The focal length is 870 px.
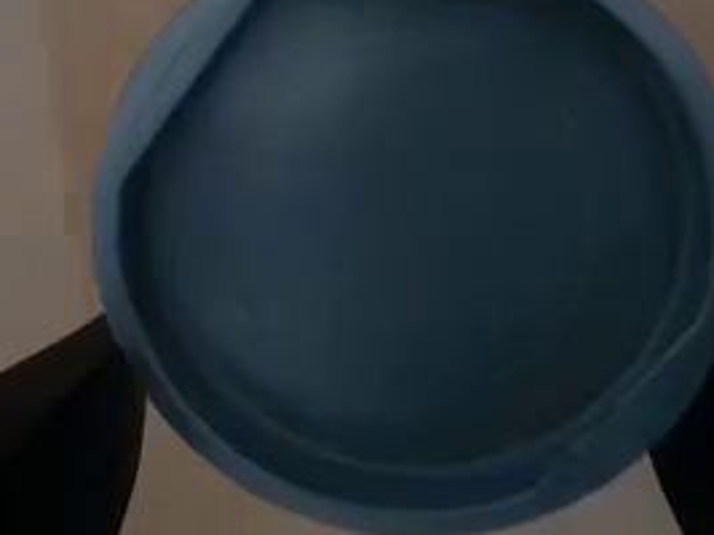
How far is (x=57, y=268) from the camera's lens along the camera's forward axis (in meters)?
0.156

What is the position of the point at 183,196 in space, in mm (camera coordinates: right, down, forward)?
(-18, -7, 86)

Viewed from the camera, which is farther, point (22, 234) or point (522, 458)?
point (22, 234)

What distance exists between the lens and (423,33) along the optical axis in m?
0.081

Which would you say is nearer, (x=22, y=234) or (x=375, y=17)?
(x=375, y=17)

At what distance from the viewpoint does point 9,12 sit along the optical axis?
0.143 m

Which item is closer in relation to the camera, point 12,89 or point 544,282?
point 544,282

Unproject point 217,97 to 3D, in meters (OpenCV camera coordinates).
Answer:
(-0.014, -0.017, 0.083)

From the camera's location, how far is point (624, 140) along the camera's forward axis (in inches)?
3.27

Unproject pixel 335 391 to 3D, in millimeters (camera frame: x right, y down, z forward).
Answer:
(-2, 13, 91)

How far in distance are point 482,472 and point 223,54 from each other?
0.161 ft

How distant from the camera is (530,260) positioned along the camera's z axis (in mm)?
87

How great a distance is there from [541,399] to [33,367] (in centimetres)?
5.1

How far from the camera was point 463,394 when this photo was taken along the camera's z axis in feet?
0.297

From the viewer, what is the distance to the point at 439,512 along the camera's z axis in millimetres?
87

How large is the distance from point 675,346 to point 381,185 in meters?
0.033

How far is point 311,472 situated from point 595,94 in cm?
4.6

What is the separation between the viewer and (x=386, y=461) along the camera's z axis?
3.60 inches

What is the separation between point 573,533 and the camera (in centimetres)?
16.6

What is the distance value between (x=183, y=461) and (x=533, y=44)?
116 millimetres
